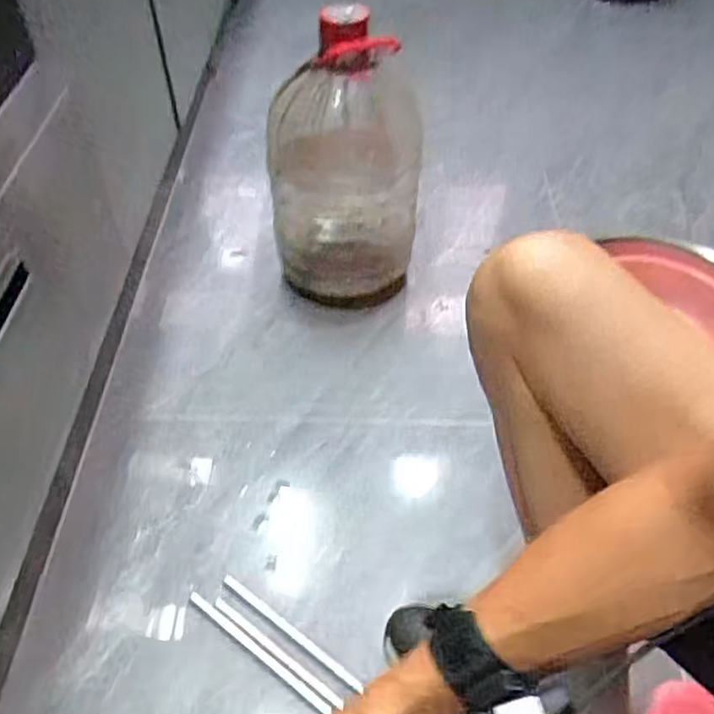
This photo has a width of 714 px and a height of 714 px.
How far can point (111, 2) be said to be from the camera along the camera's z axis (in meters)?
1.159

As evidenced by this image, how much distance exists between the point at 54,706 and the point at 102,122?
1187 millimetres

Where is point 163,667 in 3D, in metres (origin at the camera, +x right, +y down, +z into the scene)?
(-0.210, 0.337, 0.705)

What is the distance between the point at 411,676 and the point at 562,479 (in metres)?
0.180

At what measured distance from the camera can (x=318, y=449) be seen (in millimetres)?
898

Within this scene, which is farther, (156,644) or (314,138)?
(314,138)

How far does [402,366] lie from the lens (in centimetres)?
101.9

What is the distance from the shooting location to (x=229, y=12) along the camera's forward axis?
1742 millimetres

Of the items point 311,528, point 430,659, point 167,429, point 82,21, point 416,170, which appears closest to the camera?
point 430,659

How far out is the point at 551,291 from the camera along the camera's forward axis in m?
0.459

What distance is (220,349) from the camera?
971 millimetres

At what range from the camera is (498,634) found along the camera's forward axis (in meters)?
0.391

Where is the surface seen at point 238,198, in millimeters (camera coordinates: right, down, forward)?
(-239, -319, 1328)

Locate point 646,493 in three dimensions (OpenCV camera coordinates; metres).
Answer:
(0.171, 0.080, 0.379)

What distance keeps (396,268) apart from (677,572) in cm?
81.2

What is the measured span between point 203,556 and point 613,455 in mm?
526

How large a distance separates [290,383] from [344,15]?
486 mm

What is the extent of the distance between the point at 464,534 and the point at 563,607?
432 mm

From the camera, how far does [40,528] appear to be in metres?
0.835

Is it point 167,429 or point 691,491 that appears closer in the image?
point 691,491

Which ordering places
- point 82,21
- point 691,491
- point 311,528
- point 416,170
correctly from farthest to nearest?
point 82,21, point 416,170, point 311,528, point 691,491

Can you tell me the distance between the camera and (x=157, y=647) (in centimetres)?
71.9
